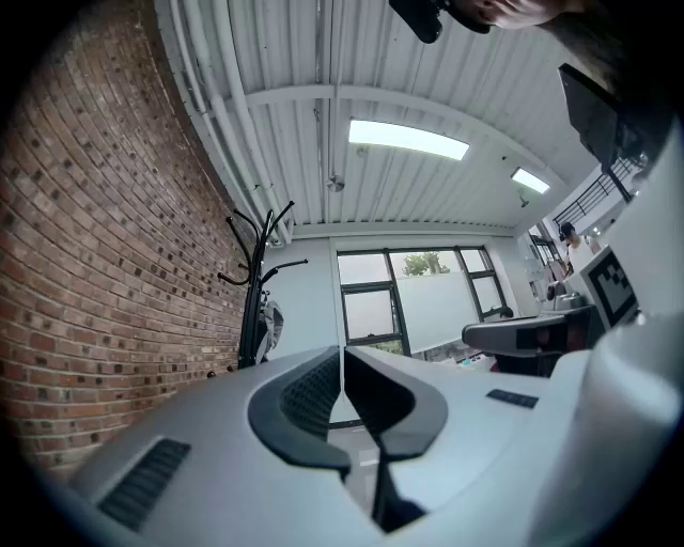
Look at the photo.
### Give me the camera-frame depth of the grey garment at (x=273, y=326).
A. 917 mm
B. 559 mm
B. 559 mm

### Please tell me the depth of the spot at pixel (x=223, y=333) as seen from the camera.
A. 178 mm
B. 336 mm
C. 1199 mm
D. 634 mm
C. 1199 mm

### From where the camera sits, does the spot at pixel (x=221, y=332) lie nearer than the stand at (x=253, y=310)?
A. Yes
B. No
B. No

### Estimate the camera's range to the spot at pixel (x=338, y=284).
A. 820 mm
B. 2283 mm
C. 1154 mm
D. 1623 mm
B. 2283 mm

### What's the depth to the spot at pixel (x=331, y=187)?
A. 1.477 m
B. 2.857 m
A. 1.477 m

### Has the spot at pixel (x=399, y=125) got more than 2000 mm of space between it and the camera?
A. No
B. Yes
A. No

